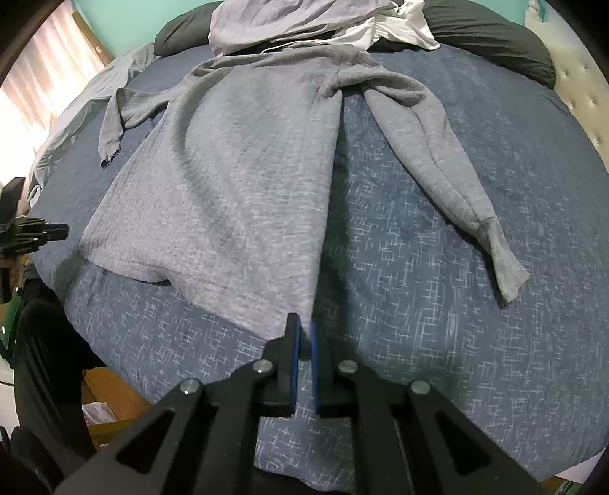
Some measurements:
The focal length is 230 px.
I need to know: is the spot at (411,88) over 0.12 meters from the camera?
yes
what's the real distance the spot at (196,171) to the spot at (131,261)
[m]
0.146 meters
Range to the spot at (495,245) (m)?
0.159 meters
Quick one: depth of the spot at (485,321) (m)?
0.163 meters
